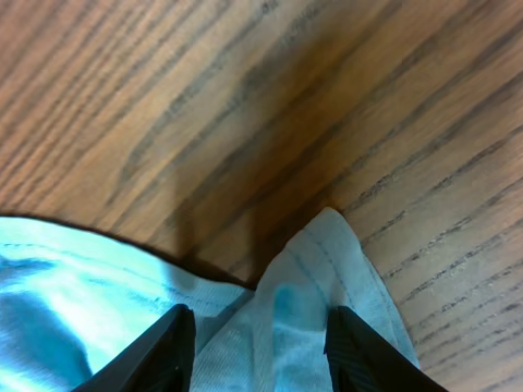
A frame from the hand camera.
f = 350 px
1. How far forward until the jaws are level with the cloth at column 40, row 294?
Estimated 0.017 metres.
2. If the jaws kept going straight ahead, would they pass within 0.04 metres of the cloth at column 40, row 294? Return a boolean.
False
